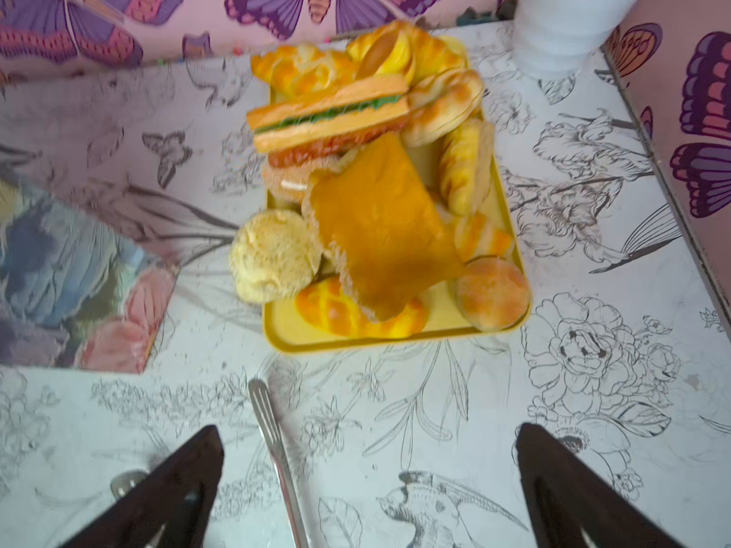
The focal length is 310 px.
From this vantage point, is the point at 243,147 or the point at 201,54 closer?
the point at 243,147

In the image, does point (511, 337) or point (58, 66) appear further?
point (58, 66)

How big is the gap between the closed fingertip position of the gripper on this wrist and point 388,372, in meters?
0.21

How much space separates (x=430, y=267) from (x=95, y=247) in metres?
0.28

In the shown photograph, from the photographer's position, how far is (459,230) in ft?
0.96

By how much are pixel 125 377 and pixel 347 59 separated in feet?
1.39

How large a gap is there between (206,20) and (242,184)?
261mm

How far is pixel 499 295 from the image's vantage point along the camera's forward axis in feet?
0.90

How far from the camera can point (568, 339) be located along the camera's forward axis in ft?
0.97

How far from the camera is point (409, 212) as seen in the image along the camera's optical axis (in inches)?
7.39

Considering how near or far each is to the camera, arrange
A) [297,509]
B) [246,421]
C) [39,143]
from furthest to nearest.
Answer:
[39,143] > [246,421] > [297,509]

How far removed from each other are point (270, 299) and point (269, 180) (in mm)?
127

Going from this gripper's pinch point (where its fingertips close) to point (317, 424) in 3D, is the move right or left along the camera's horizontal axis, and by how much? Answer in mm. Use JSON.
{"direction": "left", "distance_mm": 48}

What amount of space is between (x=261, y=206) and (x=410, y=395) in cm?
26.1

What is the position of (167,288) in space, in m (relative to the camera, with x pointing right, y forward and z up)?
(-0.217, 0.342, -0.015)

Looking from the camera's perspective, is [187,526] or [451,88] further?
[451,88]

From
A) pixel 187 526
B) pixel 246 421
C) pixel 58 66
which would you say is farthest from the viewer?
pixel 58 66

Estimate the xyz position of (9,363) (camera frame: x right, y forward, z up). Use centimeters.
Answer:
(-23.8, 21.1, -5.6)

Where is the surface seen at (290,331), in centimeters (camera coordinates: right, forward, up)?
(-7.6, 31.6, -5.4)

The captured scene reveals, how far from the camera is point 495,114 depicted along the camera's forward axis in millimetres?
383

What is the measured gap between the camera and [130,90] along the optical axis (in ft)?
1.48

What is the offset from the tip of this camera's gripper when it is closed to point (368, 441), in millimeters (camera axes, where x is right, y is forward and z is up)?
(0, 189, -94)

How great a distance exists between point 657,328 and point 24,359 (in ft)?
1.72

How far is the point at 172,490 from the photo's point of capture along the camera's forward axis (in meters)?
0.08

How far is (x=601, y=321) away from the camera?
297 mm

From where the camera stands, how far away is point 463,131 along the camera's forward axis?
0.28 metres

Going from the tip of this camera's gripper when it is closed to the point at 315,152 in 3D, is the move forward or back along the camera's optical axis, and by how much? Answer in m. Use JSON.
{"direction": "forward", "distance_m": 0.140}
